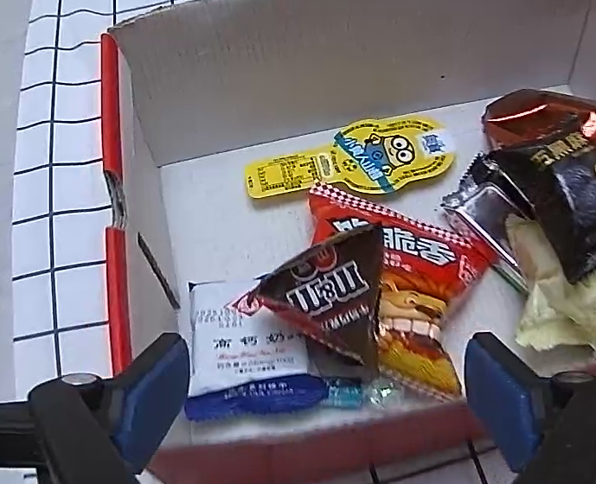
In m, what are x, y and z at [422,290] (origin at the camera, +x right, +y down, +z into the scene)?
(0.055, 0.022, 0.282)

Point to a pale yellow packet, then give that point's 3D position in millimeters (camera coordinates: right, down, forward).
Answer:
[586,308], at (122, 30, 256)

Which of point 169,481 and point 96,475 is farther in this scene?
point 169,481

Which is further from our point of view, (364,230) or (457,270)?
(457,270)

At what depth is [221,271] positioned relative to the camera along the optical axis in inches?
13.53

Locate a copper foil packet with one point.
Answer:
(560, 126)

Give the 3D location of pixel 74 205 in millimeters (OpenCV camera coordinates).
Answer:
(-134, -21, 374)

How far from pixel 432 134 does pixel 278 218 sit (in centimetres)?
10.1

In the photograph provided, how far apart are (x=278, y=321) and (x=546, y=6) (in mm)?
231

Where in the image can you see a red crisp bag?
(422, 282)

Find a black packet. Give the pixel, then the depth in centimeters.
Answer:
(586,213), 25.1 centimeters

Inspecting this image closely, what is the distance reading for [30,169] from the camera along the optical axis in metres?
0.389

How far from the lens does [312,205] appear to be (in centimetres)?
33.5

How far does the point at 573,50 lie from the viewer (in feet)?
1.203

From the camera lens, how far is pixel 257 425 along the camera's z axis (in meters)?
0.297

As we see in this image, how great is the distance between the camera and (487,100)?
1.284 feet

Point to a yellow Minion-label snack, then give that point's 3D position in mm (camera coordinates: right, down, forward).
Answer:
[353, 156], at (31, -48, 364)

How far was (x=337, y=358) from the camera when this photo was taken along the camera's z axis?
0.294 meters

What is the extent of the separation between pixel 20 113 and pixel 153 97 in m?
0.137

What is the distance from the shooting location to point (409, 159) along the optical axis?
36.0cm

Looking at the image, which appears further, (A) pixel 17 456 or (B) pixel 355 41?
(B) pixel 355 41

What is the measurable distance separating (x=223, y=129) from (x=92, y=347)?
14.4cm
